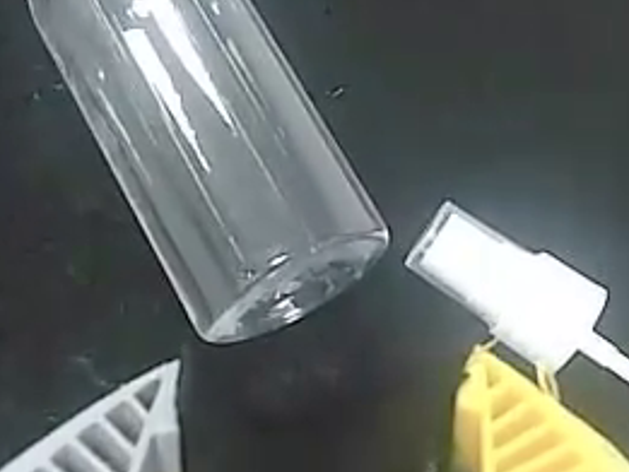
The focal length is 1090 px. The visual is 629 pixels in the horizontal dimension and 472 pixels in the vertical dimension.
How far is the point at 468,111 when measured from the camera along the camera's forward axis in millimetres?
284

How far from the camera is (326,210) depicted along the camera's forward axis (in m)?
0.21

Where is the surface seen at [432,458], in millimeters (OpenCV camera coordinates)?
(25, 47, 231)

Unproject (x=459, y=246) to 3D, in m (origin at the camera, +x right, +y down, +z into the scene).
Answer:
(0.032, 0.002, 0.243)

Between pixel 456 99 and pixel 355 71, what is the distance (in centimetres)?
2.8

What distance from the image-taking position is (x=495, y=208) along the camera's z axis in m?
0.27

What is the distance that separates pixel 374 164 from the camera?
26.4 cm

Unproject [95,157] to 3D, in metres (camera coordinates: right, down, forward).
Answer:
(-0.048, -0.017, 0.239)

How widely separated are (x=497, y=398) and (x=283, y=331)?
4.28 inches

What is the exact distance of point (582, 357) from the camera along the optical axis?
0.26 meters

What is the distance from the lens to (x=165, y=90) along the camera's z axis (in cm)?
21.4

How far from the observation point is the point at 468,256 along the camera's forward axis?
243 mm

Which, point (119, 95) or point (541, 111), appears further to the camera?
point (541, 111)

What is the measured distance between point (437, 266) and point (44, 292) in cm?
8.5

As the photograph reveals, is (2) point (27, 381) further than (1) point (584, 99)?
No

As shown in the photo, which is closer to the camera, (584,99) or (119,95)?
(119,95)

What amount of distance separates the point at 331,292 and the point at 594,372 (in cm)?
7.4

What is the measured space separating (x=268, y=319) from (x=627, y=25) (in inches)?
6.52

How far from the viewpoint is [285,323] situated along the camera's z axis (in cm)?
22.8

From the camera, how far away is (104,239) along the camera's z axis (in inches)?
9.06

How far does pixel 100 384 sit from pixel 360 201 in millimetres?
62
